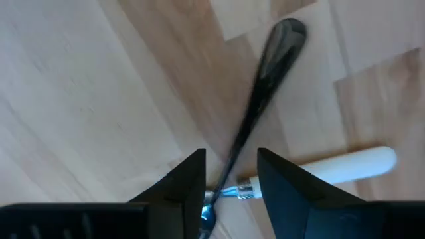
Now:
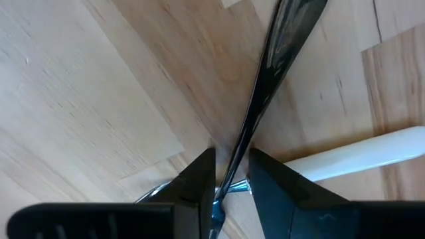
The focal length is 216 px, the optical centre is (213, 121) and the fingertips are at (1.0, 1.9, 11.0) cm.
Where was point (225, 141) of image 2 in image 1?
[220, 150]
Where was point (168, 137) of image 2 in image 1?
[169, 143]
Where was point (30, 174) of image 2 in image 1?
[43, 169]
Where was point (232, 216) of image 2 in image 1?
[221, 220]
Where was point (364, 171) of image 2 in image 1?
[341, 184]
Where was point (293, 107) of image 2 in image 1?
[279, 125]
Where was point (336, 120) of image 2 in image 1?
[315, 137]
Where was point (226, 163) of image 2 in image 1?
[219, 170]
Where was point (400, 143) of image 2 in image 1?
[370, 159]
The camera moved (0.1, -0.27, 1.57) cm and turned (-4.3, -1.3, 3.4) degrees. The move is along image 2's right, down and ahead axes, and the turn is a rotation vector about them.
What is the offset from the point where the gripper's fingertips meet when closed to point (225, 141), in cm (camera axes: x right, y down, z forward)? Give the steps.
Match in image 1: (220, 150)
Lens distortion: small
Corrected for the turn = (220, 150) rotated by (4.3, 1.3, -3.4) degrees = (226, 133)
Shift in y = 133 - 141 = -8 px, too small to triangulate
Depth ≈ 9.7 cm
Right of the camera = (x - centre x) * depth / focal length = (225 - 213) * 9.7 / 216 = 0.5 cm
Down from the camera = (y - centre y) * depth / focal length = (141 - 121) * 9.7 / 216 = 0.9 cm
From the fingertips = (right, down, depth) - fingertips = (0.5, 0.9, 9.7) - (1.0, 1.9, 11.0) = (-0.5, -1.0, -1.3) cm
Between the fingers? maybe
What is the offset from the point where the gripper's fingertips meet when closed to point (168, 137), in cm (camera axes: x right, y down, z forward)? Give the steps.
Match in image 1: (169, 143)
Lens distortion: small
Corrected for the turn = (169, 143) rotated by (4.3, 1.3, -3.4) degrees = (175, 129)
Shift in y = 129 - 137 = -8 px, too small to triangulate
Depth ≈ 9.5 cm
Right of the camera = (x - centre x) * depth / focal length = (168 - 213) * 9.5 / 216 = -2.0 cm
Down from the camera = (y - centre y) * depth / focal length = (137 - 121) * 9.5 / 216 = 0.7 cm
From the fingertips = (right, down, depth) - fingertips = (-2.0, 0.7, 9.5) - (1.0, 1.9, 11.0) = (-3.0, -1.2, -1.5) cm
Between the fingers? maybe
